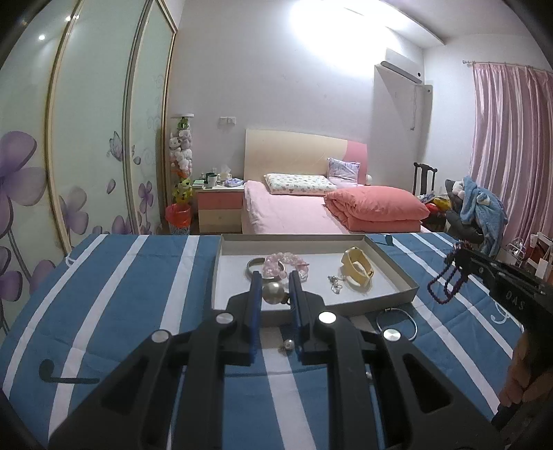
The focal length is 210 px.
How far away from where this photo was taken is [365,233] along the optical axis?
4.345 ft

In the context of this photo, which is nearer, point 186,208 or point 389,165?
point 186,208

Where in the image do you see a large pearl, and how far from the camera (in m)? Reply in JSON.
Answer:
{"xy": [272, 293], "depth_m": 0.116}

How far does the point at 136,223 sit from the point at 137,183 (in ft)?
1.015

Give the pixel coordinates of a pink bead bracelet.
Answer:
(283, 261)

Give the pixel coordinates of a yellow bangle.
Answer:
[356,272]

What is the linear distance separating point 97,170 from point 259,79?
1806mm

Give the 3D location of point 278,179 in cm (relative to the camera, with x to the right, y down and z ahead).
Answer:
(2.1, -45.2, 202.6)

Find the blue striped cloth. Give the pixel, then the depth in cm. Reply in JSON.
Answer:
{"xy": [121, 294], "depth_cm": 26.0}

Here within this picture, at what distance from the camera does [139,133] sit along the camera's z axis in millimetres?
1288

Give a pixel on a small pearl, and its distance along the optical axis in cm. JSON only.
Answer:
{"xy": [289, 344], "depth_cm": 22.5}

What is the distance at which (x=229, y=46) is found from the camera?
64.48 inches

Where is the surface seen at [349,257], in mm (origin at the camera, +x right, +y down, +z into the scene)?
(144, 62, 393)

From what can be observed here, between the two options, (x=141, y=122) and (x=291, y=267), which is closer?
(x=291, y=267)

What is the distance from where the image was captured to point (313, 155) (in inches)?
88.31

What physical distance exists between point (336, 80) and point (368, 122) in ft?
2.221

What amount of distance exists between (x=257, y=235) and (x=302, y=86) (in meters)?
2.228

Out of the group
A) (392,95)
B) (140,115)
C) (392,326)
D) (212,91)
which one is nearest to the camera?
(392,326)

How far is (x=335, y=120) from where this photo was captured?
86.57 inches

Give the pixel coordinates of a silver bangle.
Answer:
(254, 262)

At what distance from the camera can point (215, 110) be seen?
1.916 m

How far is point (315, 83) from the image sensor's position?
6.509ft

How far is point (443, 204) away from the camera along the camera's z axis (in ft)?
5.991
